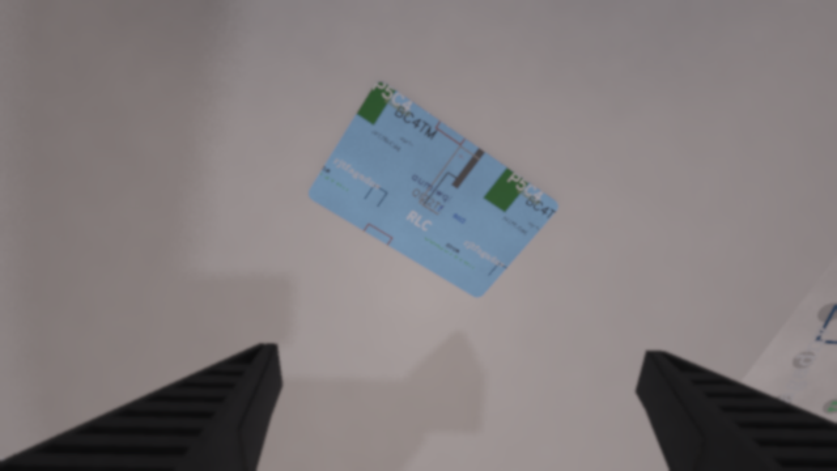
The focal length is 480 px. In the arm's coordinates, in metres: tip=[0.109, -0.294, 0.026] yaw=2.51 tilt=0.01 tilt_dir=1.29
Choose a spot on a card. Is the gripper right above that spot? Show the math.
Card: at (429, 192)
Where the gripper would land: (444, 215)
Error right in the image ≈ -0.006 m
Error up in the image ≈ 0.009 m
Image right, in the arm's axes = (cos(yaw), sin(yaw)) = (cos(2.51), sin(2.51)) = (-0.807, 0.590)
Image up, in the arm's axes = (-sin(yaw), cos(yaw)) = (-0.590, -0.807)
Move = error right · image right + error up · image up = -0.006 · (-0.807, 0.590) + 0.009 · (-0.590, -0.807) = (0.000, -0.011) m
Goal = tip + move = (0.109, -0.294) + (0.000, -0.011) = (0.109, -0.305) m
Length of the move = √(0.000² + (-0.011)²) = 0.011 m
Lined up (within 0.02 m)? 0.011 < 0.02, so yes
